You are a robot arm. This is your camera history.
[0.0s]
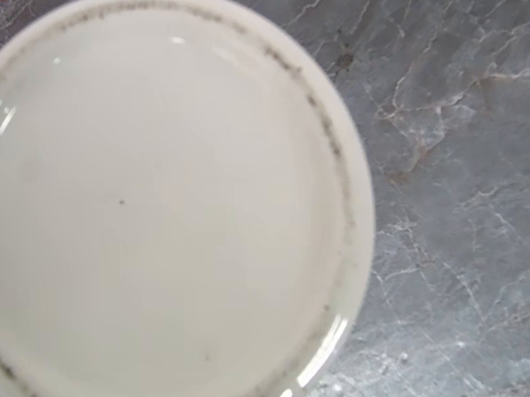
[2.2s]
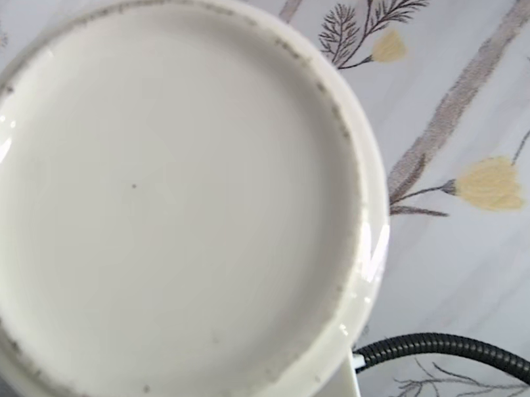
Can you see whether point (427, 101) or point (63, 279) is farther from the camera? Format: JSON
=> {"value": "point (427, 101)"}
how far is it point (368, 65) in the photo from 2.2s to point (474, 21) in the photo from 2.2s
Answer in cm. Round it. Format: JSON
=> {"value_cm": 14}
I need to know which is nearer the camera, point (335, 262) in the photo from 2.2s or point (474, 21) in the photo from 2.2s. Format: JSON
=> {"value": "point (335, 262) in the photo from 2.2s"}
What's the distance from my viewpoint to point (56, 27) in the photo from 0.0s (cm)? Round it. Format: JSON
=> {"value_cm": 7}
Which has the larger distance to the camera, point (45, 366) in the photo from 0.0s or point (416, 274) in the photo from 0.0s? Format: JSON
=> {"value": "point (416, 274) in the photo from 0.0s"}
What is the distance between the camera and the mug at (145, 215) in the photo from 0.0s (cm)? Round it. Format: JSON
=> {"value_cm": 8}
